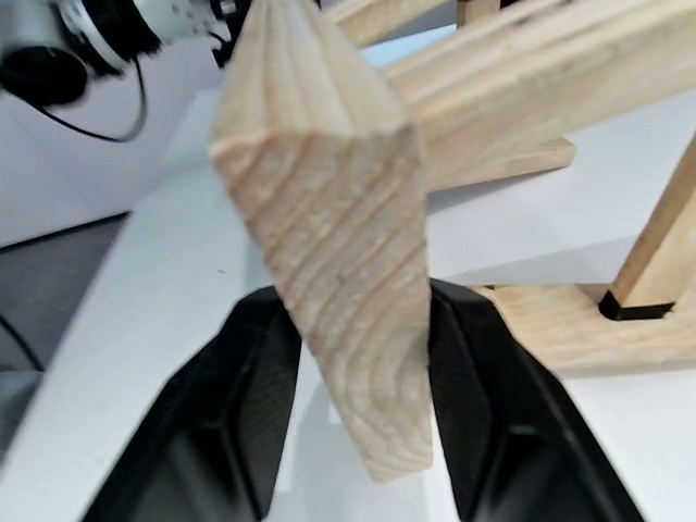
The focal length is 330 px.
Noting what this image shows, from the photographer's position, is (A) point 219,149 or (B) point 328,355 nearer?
(A) point 219,149

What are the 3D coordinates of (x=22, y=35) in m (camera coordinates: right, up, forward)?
(-0.258, 0.190, 0.247)

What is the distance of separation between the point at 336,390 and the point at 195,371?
38mm

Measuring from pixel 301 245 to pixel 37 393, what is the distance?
0.31 m

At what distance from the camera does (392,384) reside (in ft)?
0.29

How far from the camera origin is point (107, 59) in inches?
11.34

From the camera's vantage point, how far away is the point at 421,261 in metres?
0.07

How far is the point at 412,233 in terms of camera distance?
62mm

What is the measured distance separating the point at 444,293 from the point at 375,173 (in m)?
0.04

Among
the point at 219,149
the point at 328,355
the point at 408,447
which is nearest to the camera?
the point at 219,149

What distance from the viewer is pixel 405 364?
8.3cm

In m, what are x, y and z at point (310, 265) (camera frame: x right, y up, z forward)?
(-0.008, 0.002, 0.063)

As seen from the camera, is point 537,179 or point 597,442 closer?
point 597,442

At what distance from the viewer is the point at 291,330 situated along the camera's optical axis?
0.262 ft

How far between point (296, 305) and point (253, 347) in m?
0.01

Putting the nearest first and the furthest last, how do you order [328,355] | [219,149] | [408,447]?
[219,149] < [328,355] < [408,447]

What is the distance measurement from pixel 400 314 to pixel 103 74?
0.38 meters

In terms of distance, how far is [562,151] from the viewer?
0.29m

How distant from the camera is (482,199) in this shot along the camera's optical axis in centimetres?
29.5

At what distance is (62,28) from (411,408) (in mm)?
385

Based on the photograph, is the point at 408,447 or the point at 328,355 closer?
the point at 328,355

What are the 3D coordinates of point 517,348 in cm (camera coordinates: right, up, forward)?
(3.1, -1.3, 6.3)

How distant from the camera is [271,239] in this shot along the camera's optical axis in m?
0.06
